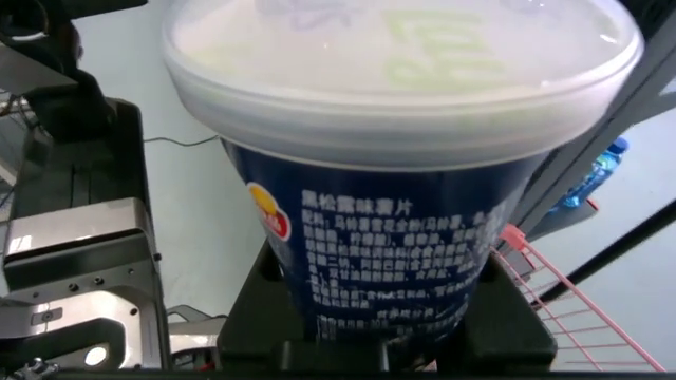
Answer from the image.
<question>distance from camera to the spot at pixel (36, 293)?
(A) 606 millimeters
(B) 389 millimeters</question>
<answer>(B) 389 millimeters</answer>
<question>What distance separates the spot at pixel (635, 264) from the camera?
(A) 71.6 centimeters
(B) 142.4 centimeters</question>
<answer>(B) 142.4 centimeters</answer>
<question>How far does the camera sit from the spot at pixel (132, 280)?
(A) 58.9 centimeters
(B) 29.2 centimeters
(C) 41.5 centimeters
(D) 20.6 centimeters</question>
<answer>(C) 41.5 centimeters</answer>
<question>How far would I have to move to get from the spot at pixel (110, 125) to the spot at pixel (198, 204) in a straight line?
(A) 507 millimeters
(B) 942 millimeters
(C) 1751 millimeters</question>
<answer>(B) 942 millimeters</answer>
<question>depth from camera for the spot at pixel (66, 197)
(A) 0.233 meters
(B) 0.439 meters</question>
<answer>(B) 0.439 meters</answer>
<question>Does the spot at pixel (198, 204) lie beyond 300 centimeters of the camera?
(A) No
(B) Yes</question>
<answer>(A) No</answer>
